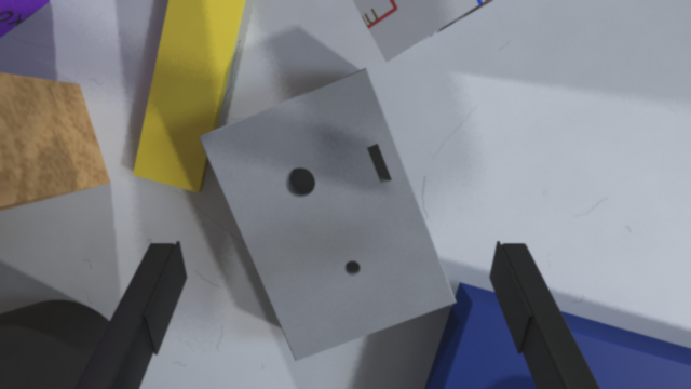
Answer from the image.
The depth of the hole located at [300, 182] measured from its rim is 0.5 inches.
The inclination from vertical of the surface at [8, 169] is 0°.
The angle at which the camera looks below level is 82°.
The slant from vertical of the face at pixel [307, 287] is 90°.
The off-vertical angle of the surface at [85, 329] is 9°.
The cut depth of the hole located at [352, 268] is 0.3 inches.
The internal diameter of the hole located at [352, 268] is 0.2 inches.
